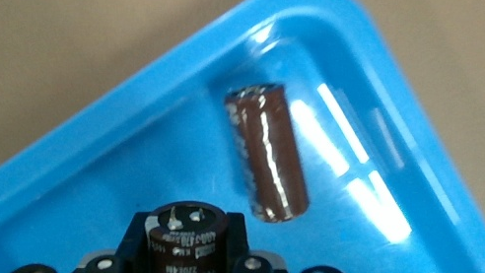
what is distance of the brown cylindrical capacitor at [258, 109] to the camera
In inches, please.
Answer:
6.5in
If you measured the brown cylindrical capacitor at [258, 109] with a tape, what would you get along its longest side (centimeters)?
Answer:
6.3cm
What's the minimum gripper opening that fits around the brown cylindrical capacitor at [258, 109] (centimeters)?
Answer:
2.5cm
